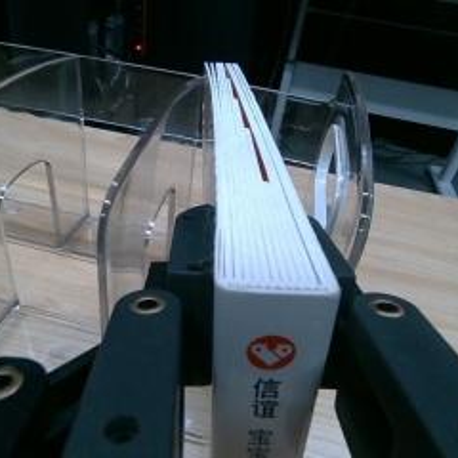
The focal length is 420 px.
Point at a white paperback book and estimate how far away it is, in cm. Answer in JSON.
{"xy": [275, 300], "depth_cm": 6.6}
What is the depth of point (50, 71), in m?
0.228
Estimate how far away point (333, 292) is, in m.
0.066
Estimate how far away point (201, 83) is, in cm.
23.1
